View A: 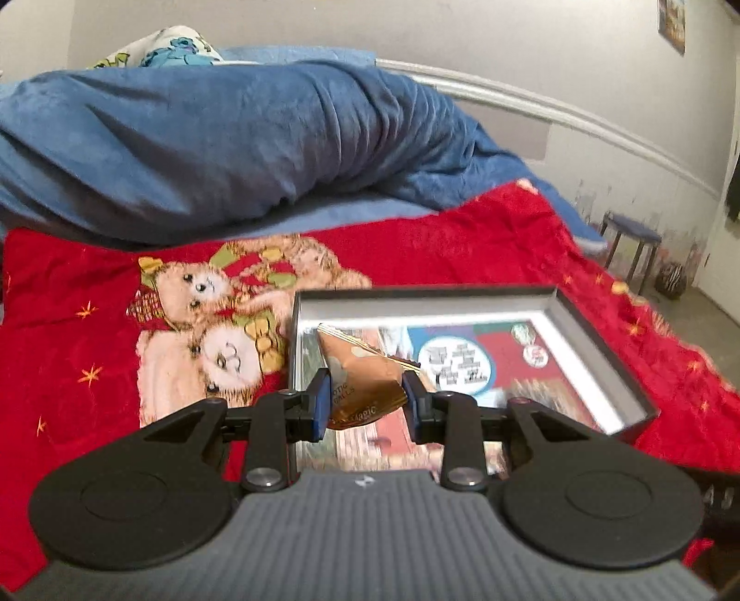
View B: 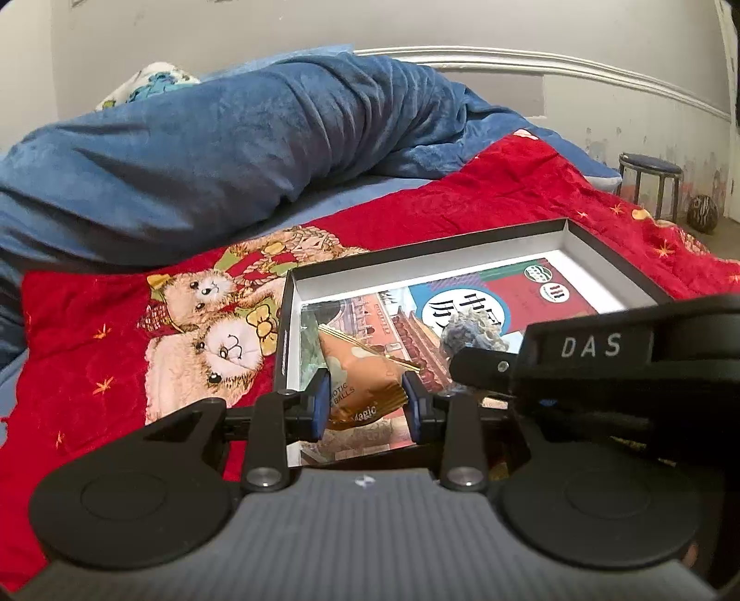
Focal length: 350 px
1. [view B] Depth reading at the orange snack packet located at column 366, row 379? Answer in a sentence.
I'd estimate 5.7 inches.
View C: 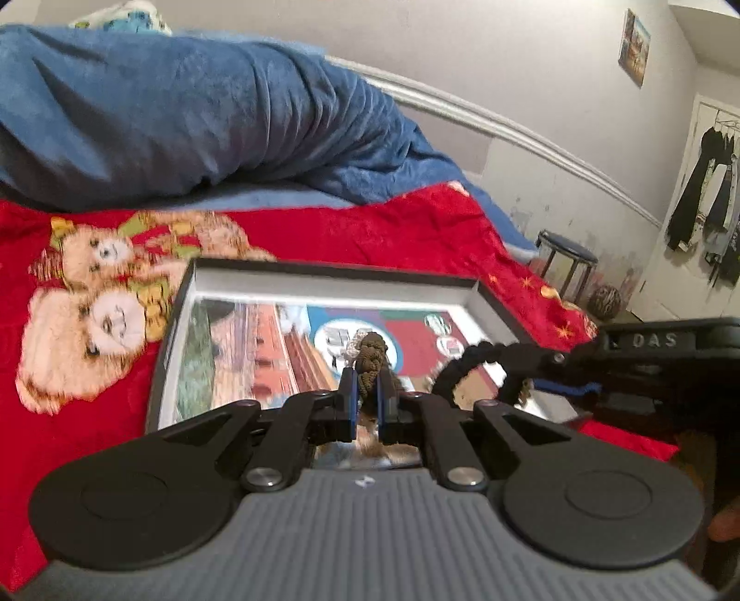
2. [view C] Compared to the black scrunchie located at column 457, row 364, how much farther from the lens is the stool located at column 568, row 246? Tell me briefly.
42.5 inches.
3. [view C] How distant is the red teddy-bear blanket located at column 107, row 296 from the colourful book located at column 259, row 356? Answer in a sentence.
That's roughly 6.6 inches.
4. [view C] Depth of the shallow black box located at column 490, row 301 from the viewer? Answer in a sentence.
It's roughly 14.9 inches from the lens.
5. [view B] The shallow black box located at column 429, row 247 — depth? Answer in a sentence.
It's 13.5 inches away.
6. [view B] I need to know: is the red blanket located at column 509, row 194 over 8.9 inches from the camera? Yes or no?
Yes.
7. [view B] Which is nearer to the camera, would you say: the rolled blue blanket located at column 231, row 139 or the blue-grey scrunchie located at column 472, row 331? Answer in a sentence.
That's the blue-grey scrunchie.
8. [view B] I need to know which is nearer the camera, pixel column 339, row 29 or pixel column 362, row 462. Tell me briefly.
Pixel column 362, row 462, I think.
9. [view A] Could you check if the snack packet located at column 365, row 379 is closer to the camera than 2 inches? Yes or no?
No.
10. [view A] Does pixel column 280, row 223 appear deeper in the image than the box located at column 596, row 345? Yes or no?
Yes.
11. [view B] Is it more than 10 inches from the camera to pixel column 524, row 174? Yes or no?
Yes.
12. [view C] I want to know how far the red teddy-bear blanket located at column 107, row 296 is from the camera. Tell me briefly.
10.2 inches.
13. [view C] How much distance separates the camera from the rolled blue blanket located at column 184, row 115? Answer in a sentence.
I'd estimate 15.8 inches.
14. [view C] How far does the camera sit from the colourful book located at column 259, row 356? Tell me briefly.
Around 10.1 inches.
